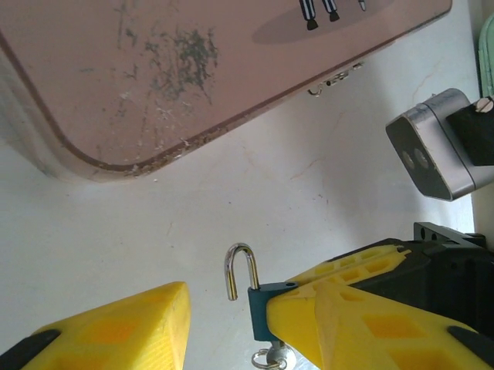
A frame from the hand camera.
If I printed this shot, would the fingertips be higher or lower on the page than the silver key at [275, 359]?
In the shot, the fingertips appear higher than the silver key at [275, 359].
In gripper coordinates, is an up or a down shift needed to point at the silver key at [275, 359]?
Move down.
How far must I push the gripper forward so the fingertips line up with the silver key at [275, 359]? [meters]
0.022 m more.
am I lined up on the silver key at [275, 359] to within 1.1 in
No
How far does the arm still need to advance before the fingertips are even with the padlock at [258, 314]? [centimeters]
About 3.1 cm along the axis.
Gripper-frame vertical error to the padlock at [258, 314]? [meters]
Move 0.043 m down.
